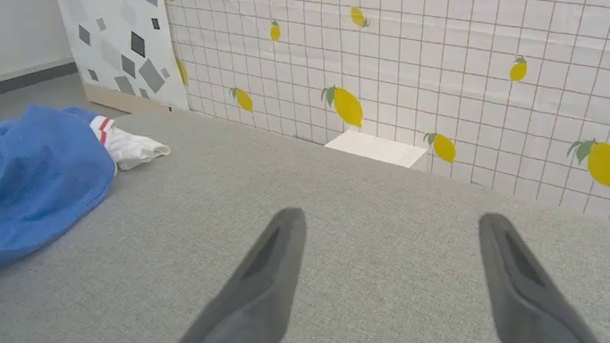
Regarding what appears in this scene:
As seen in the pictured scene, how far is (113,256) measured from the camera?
34.3 centimetres

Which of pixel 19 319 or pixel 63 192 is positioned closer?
pixel 19 319

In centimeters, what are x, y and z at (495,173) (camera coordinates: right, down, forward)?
(38.7, 0.5, 84.7)

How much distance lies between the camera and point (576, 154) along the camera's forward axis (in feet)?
2.414

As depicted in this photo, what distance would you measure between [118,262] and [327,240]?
15.0 centimetres

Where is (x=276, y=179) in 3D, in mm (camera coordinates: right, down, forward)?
(-25, 8, 425)

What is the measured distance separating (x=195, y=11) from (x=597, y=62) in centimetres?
92.6

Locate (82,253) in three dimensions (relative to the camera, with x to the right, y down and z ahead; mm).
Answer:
(-162, 61, 349)

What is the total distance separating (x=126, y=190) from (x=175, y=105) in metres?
0.987

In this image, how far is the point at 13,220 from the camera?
38.2 cm

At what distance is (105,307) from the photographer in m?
0.297

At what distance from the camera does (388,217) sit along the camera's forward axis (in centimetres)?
35.6

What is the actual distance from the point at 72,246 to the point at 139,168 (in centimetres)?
12.5

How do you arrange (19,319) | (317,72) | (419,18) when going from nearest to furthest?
(19,319)
(419,18)
(317,72)

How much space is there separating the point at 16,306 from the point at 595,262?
0.398m

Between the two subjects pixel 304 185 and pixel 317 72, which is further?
pixel 317 72

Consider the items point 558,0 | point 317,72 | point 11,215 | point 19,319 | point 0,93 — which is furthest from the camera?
point 0,93

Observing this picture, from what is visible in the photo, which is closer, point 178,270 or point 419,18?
point 178,270

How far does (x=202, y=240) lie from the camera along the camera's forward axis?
348mm

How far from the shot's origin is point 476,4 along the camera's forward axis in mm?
743

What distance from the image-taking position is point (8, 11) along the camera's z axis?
5.681 ft

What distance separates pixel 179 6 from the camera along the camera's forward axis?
118.6 centimetres

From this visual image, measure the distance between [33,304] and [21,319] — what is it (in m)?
0.012
